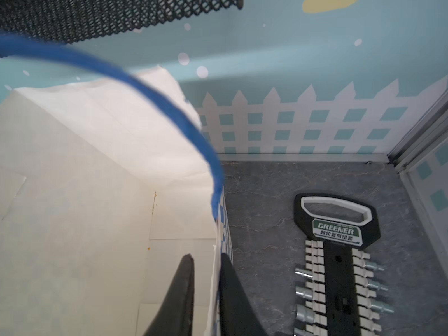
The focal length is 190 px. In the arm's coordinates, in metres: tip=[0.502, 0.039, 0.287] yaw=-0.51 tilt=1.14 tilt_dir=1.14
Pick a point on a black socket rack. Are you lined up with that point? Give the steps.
Black socket rack: at (338, 262)
Where the gripper would land if lowered straight down: (234, 302)
Error right in the image ~ 0.170 m
Error up in the image ~ 0.045 m
Image right, in the arm's axes = (cos(yaw), sin(yaw)) = (cos(-0.51), sin(-0.51)) = (0.873, -0.488)
Image up, in the arm's axes = (-sin(yaw), cos(yaw)) = (0.488, 0.873)
Move = error right * image right + error up * image up = 0.170 * (0.873, -0.488) + 0.045 * (0.488, 0.873) = (0.170, -0.044) m
Target = tip + move = (0.502, 0.039) + (0.170, -0.044) = (0.672, -0.005) m
Distance to move = sqrt(0.170**2 + (-0.044)**2) = 0.176 m
Lined up (within 0.02 m)? 0.176 >= 0.02, so no
